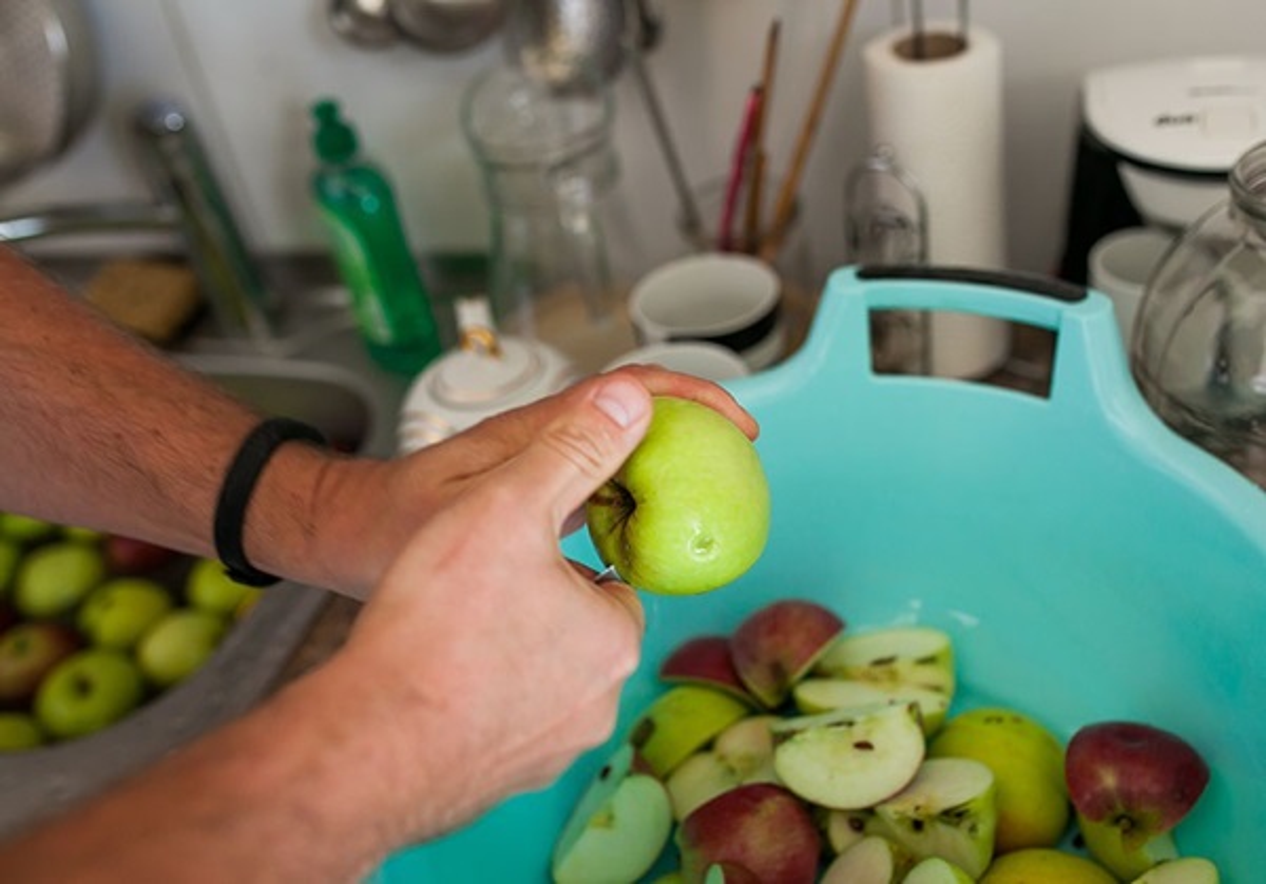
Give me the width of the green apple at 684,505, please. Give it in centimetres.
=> About 7.1 centimetres.
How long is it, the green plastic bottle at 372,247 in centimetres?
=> About 19.4 centimetres.
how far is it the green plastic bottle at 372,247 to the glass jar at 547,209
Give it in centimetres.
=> About 12.2 centimetres.
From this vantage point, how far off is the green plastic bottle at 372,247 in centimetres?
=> About 123.2 centimetres.
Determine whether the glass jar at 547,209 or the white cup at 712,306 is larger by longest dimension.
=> The glass jar.
